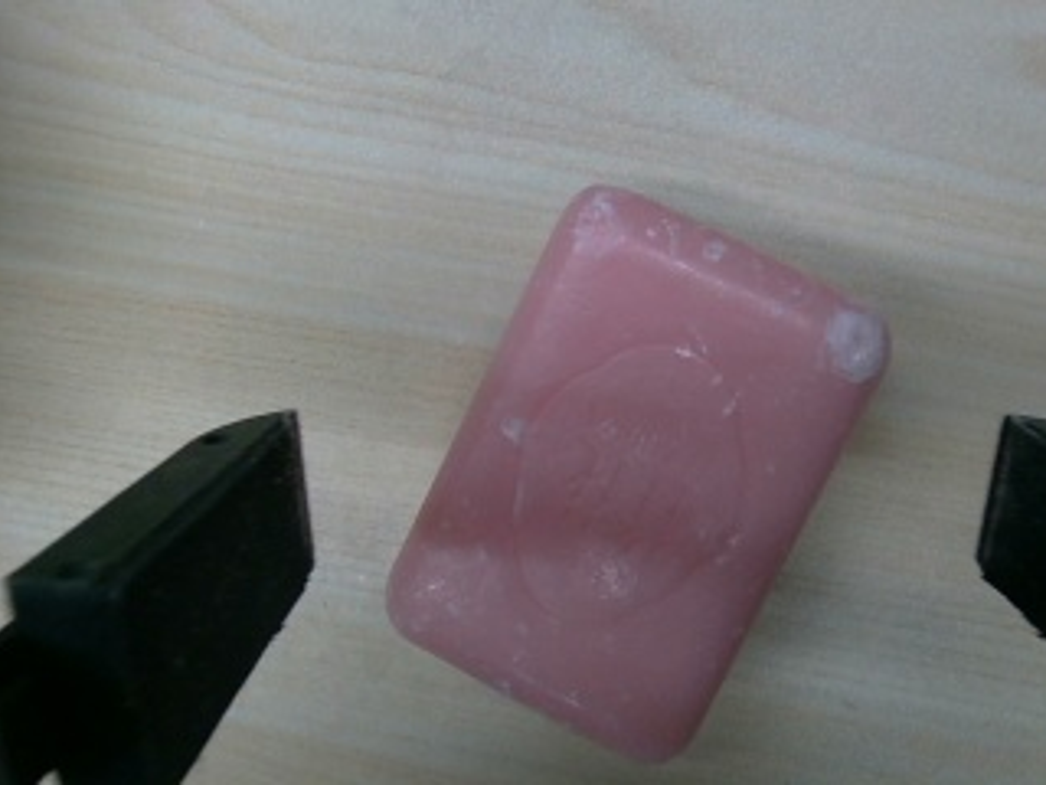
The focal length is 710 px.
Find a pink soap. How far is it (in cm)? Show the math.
Position in the image: (639, 475)
Edge pixels: (518, 701), (746, 245)
Size in the image = √((746 − 518)² + (701 − 245)²) = 510 px
Physical size ≈ 7.5 cm
Distance from the camera = focal length × physical size / size in the image = 710 × 7.5 / 510 = 10.4 cm
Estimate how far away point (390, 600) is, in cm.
10.9
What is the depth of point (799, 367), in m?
0.099
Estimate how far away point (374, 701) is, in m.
0.139
